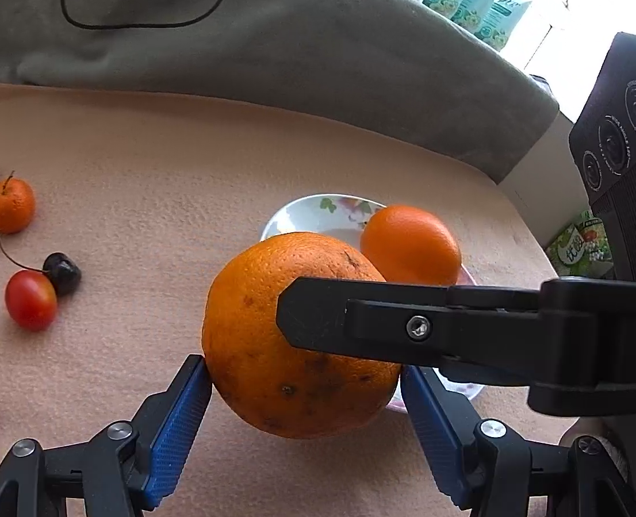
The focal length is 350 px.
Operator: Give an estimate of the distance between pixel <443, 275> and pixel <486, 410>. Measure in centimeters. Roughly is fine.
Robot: Approx. 11 centimeters
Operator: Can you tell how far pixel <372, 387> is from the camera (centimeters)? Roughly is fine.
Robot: Approx. 10 centimeters
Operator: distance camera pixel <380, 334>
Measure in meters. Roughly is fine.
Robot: Approx. 0.07 meters
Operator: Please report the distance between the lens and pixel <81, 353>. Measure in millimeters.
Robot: Approx. 149 millimeters
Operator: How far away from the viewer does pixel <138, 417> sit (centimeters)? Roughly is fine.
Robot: Approx. 8 centimeters
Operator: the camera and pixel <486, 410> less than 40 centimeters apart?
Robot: Yes
